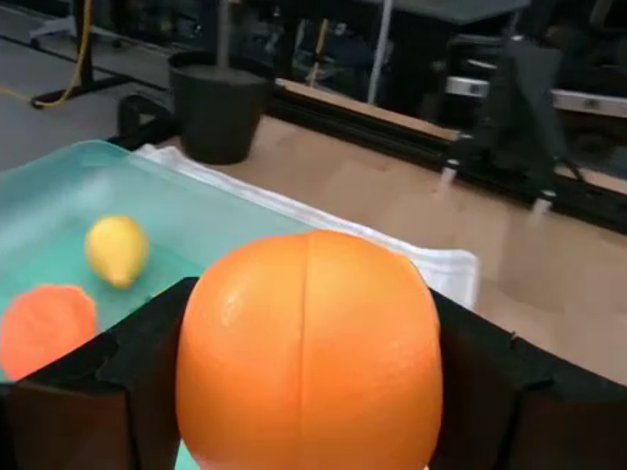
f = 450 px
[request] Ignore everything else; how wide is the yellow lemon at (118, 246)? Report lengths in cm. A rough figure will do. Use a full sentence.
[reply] The true width of the yellow lemon at (118, 246) is 4 centimeters.
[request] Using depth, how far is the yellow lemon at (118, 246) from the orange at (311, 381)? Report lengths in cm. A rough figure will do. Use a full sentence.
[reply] Between the yellow lemon at (118, 246) and the orange at (311, 381), the distance is 25 centimeters.
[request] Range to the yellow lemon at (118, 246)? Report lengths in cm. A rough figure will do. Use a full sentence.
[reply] Looking through the camera, the yellow lemon at (118, 246) is about 30 centimeters away.
